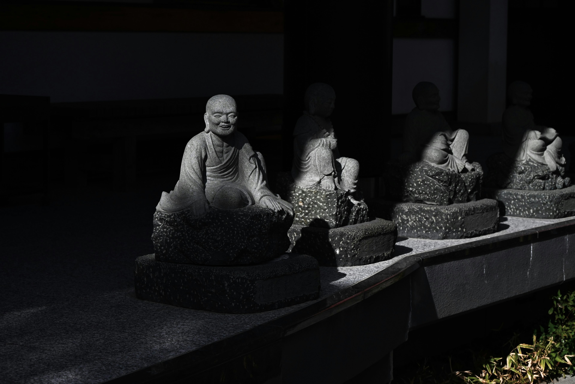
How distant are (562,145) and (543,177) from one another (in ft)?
14.4

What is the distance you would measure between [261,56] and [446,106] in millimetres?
4127

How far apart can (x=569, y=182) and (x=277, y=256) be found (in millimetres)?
3402

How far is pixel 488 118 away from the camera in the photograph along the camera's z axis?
12820mm

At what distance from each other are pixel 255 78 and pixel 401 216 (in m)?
4.91

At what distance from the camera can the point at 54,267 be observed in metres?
4.92

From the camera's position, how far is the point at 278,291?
4047mm

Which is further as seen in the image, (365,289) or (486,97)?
(486,97)

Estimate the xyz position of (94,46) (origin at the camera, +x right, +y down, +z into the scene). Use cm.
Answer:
(-211, -159, 862)

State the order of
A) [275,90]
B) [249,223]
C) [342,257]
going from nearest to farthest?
[249,223]
[342,257]
[275,90]

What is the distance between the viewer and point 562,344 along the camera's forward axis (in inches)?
233

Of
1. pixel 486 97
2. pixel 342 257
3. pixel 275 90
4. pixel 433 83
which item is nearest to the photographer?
pixel 342 257

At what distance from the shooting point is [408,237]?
5879 millimetres

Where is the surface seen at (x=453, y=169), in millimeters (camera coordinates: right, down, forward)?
(1247, -170, 5910)

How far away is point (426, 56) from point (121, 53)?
5544mm

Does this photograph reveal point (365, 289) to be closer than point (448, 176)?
Yes

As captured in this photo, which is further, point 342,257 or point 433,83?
point 433,83

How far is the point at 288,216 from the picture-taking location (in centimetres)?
419

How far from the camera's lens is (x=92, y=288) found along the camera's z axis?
4449mm

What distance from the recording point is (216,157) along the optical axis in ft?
13.9

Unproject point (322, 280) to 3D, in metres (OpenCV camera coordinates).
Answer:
(0.20, 0.52, 4.62)

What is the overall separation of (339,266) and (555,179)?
2.45 m

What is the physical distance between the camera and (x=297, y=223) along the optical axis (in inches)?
202
